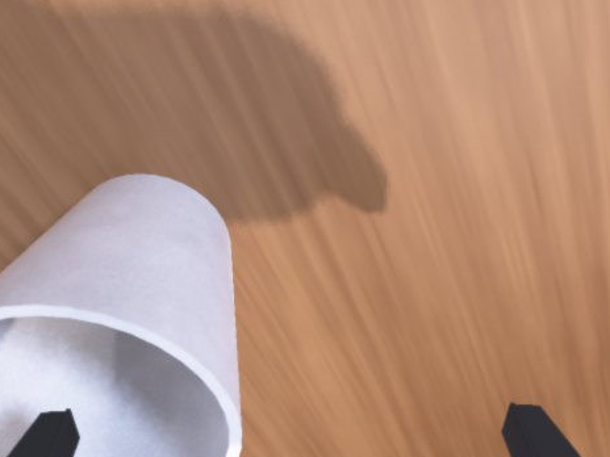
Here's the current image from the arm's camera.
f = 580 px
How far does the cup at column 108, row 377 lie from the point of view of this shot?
7.5 in
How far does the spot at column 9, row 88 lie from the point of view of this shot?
6.9 in
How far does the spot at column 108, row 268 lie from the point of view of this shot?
5.3 in
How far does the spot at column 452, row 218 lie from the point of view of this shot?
7.9 in
